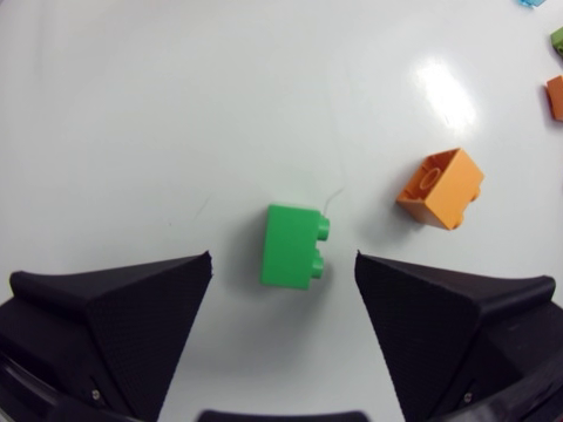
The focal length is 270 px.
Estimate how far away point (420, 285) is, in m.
0.06
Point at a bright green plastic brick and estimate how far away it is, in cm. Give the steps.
Position in the image: (297, 224)
Edges: (264, 244), (316, 250)
Apparent size = √((316 − 264)² + (250 − 244)²) = 52 px
True size ≈ 2.0 cm
Distance from the camera = focal length × true size / apparent size = 270 × 2.0 / 52 = 10.4 cm
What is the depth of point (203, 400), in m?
0.13
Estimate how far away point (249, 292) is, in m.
0.13
